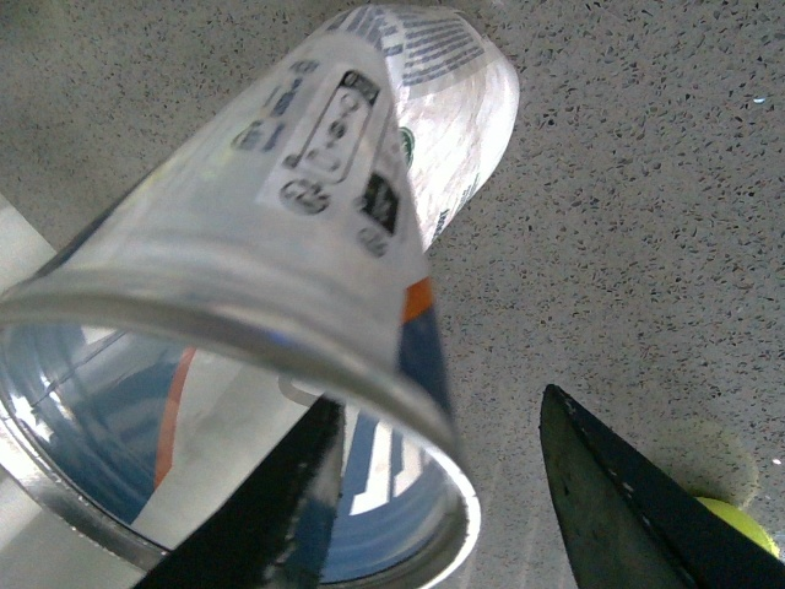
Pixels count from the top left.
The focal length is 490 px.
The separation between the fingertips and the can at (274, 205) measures 5.3 centimeters.
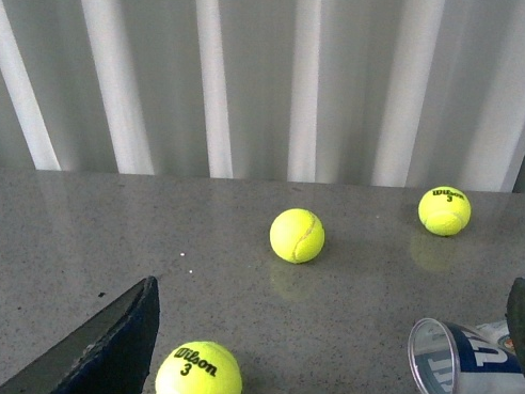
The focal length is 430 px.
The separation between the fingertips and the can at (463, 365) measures 27.0 centimeters.
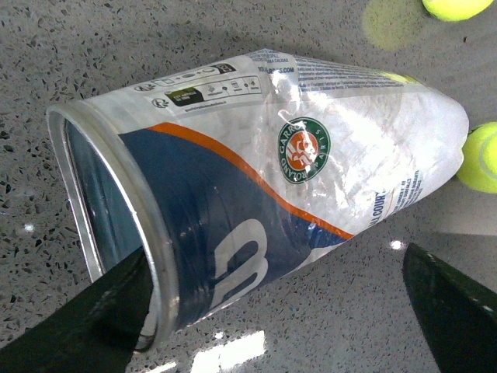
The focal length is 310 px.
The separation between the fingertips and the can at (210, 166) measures 3.6 centimeters.
